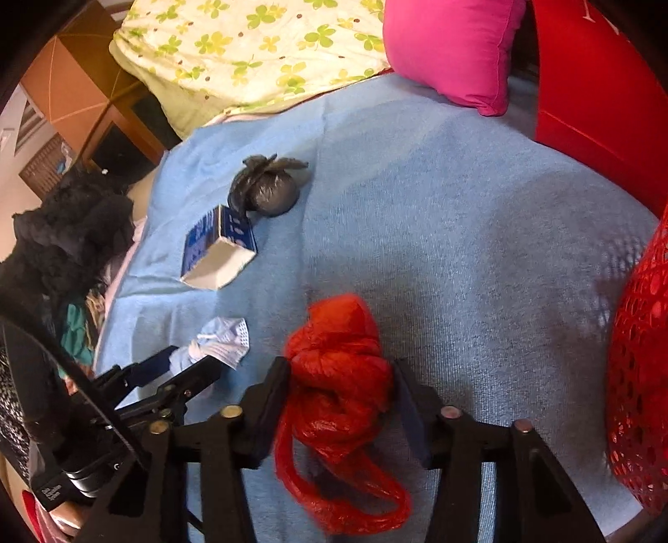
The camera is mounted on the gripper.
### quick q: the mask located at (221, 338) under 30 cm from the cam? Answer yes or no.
yes

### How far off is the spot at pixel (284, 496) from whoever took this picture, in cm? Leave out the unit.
11.9

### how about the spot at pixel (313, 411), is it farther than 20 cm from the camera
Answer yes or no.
no

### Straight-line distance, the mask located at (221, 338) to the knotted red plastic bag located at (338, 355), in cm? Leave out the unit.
11.4

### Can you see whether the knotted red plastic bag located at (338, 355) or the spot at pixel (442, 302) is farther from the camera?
spot at pixel (442, 302)

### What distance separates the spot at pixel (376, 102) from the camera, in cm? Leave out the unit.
32.2

